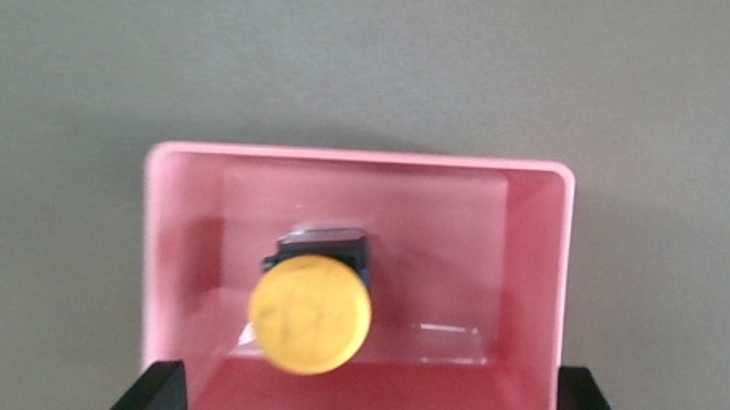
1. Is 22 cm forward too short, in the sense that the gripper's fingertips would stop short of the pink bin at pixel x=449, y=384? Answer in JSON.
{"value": false}
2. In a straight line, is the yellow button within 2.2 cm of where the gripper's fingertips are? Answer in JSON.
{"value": false}
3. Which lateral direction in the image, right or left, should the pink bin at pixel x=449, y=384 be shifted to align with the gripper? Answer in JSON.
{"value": "left"}
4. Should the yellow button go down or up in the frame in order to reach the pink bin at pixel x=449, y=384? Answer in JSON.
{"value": "down"}
